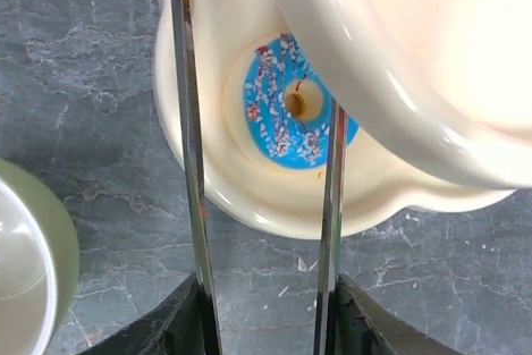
Could you work out how far sideways the hand needs to shift to line up with the lowest tier seen at x=254, y=202, in centimeters? Use a full sentence. The horizontal offset in the image from the tool tip to the lowest tier seen at x=254, y=202 is 0.7 cm to the left.
Figure out the distance from the fingertips to the blue donut seen at x=288, y=100. Use centimeters. Use a full sentence. Measured at the fingertips, my distance to the blue donut seen at x=288, y=100 is 9.8 cm.
Quick check: fingertips to the lowest tier seen at x=254, y=202, along the approach axis, how far, in centimeters? Use a full sentence. Depth-wise, along the approach, the lowest tier seen at x=254, y=202 lies in front of the fingers by 7.3 cm.
